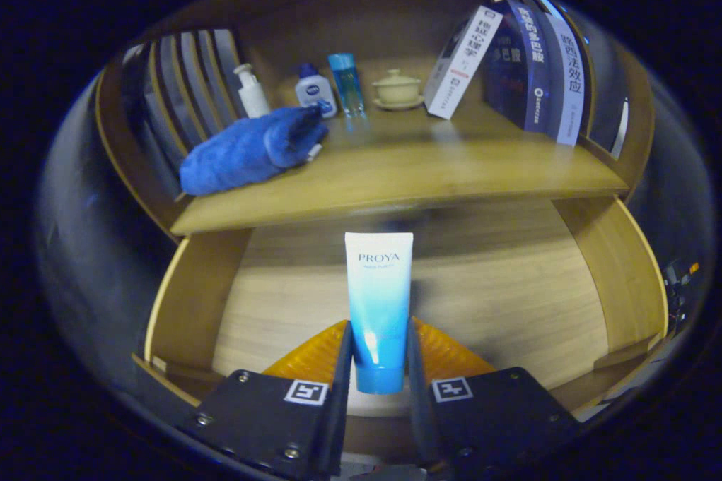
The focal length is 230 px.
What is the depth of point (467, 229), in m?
0.285
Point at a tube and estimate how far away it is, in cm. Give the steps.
Position in the image: (377, 305)
Endpoints: (350, 313), (409, 313)
Apparent span = 409 - 350 = 59 px
Physical span: about 3.3 cm
Depth = focal length * physical span / apparent span = 230 * 3.3 / 59 = 12.9 cm
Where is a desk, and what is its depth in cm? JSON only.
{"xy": [418, 177], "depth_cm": 18.8}
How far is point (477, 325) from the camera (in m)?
0.203
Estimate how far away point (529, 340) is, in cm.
17.9
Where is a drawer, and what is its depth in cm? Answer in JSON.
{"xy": [418, 290], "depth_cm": 24.1}
